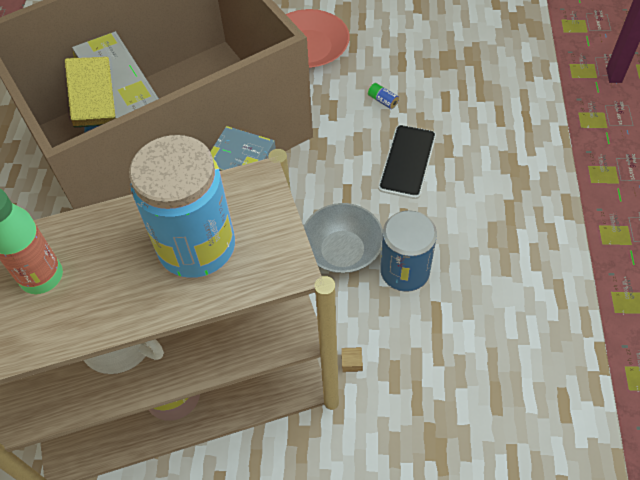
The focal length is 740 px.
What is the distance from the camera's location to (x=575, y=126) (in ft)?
7.25

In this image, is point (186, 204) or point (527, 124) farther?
point (527, 124)

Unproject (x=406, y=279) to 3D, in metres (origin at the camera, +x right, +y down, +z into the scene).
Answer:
(0.123, 0.056, 1.056)

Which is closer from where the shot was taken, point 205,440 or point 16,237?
point 16,237

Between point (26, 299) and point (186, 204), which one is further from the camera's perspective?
point (26, 299)

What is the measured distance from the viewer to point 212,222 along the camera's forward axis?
677 millimetres

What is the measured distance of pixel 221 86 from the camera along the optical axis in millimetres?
1048

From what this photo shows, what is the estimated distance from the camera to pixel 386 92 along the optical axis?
1272 millimetres

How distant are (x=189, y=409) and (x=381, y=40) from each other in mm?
772

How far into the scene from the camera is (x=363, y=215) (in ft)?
3.71

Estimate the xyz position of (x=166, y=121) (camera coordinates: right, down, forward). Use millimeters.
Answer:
(-215, -166, 1038)

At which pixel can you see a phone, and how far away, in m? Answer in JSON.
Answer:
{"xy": [407, 162], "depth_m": 1.211}

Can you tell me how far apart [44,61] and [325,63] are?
47.1cm

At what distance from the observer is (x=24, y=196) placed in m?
1.21

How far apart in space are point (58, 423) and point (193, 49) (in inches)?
30.28

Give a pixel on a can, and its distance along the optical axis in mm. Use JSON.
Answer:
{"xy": [407, 250], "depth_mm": 1000}

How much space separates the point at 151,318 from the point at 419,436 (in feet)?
1.41

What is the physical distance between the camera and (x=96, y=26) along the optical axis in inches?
47.56

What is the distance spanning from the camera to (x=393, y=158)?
47.89 inches
